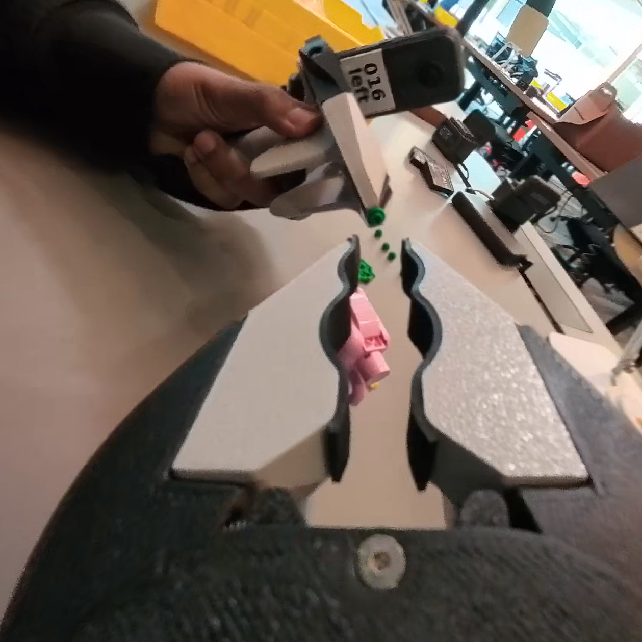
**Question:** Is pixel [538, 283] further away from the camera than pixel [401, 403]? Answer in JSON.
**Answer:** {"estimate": true}

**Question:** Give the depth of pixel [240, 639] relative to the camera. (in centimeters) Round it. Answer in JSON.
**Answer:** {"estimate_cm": 5}

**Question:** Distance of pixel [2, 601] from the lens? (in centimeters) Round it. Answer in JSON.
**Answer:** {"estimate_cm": 15}

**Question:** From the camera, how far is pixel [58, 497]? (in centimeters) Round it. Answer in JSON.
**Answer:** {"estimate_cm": 17}

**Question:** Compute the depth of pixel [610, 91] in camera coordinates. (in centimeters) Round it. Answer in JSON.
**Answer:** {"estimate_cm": 180}

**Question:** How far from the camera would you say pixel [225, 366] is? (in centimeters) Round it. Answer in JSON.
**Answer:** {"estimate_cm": 9}

